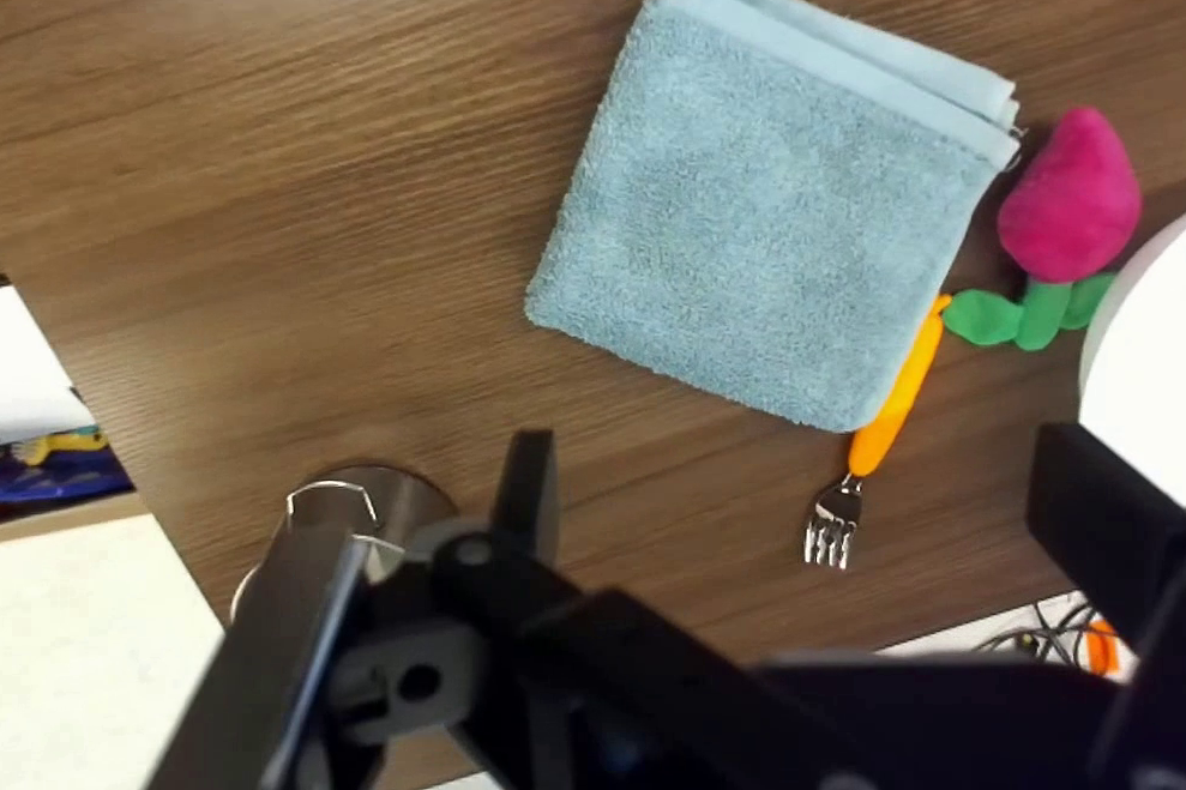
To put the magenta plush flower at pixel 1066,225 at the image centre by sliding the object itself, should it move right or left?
left
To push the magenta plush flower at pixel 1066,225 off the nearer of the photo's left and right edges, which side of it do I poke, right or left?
left
